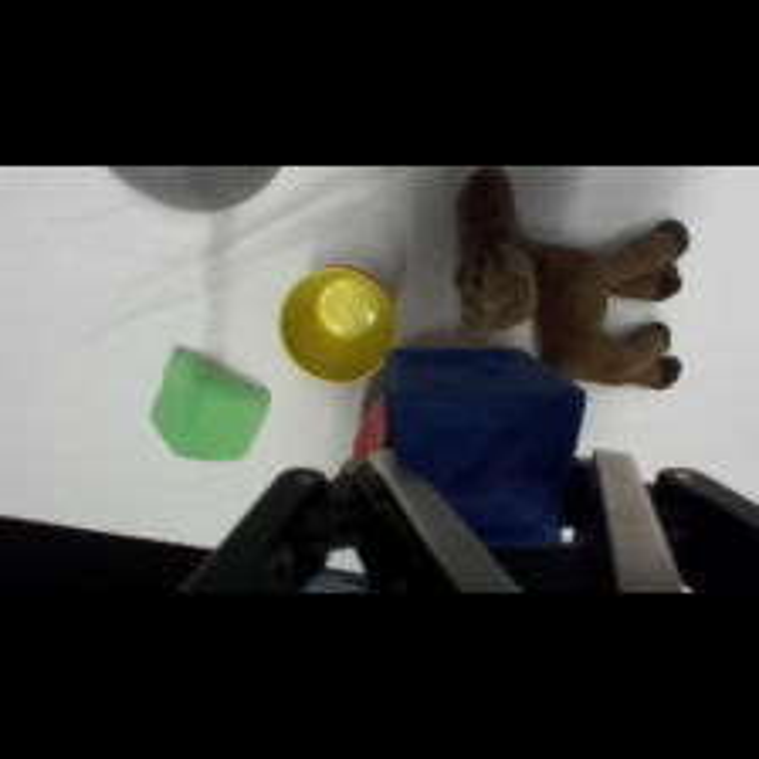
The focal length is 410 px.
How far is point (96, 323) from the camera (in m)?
0.38
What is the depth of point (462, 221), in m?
0.32
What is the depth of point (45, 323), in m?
0.38
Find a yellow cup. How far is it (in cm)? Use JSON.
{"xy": [337, 326], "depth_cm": 35.8}
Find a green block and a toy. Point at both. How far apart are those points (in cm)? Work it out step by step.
Green block: at (204, 411), depth ≈ 35.4 cm
Toy: at (503, 279), depth ≈ 30.2 cm
Difference in the image plane ≈ 26.2 cm
Depth difference = 35.4 − 30.2 = 5.2 cm
Straight-line distance = √(difference in the image plane² + depth difference²) = √(26.2² + 5.2²) = 26.7 cm
